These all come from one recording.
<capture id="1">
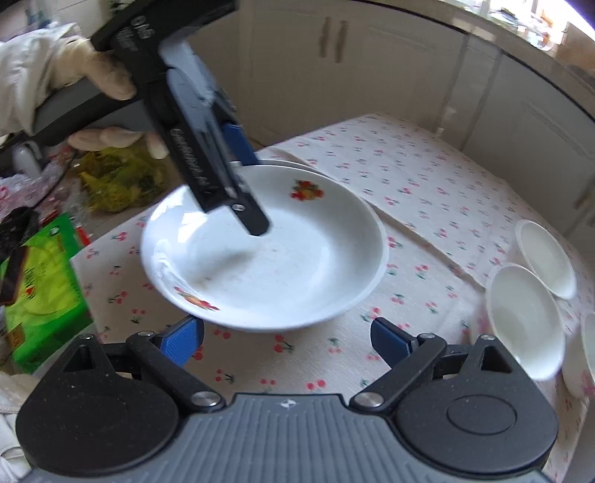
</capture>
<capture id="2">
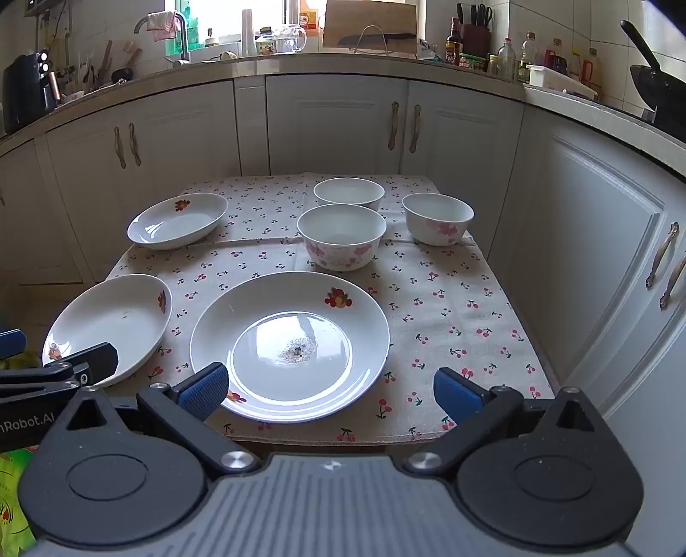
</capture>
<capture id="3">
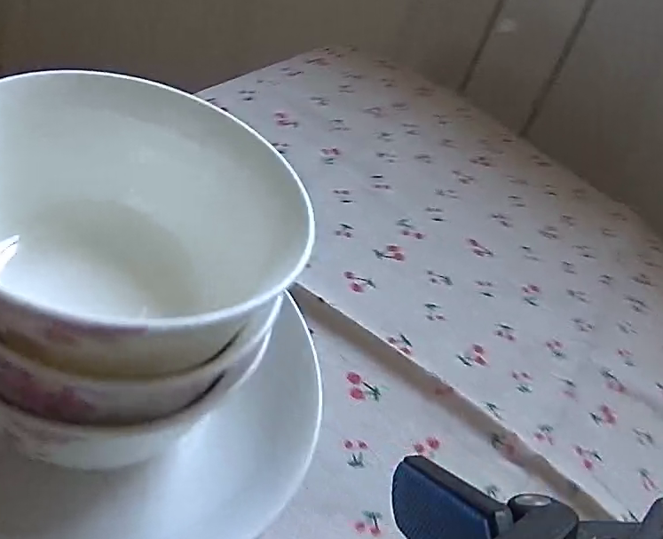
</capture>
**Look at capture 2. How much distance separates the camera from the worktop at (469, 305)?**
348 mm

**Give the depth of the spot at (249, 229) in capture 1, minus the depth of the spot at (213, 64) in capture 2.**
-422 mm

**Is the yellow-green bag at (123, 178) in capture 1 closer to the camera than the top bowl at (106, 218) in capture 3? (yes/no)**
No

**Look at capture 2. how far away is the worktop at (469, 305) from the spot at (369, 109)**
653 mm

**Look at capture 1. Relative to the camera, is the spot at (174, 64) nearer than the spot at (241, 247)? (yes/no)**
Yes

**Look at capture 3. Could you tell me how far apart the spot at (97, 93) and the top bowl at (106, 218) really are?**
41 mm

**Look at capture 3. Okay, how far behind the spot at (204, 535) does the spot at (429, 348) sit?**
141 mm

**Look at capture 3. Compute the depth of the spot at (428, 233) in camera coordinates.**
392 mm

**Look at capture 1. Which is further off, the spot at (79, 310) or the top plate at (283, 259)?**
The spot at (79, 310)

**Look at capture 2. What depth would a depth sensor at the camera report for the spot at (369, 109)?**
751 mm

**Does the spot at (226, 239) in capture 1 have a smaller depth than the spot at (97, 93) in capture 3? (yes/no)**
No

